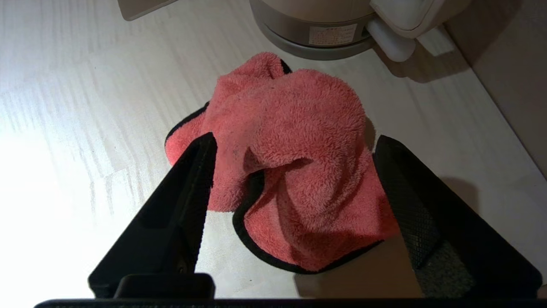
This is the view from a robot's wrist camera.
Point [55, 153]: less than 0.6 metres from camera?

Yes.

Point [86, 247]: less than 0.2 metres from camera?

No.

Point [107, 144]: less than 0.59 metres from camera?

Yes.

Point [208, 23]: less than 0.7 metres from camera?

Yes.

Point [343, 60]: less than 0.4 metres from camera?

Yes.

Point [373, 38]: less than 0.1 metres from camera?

No.

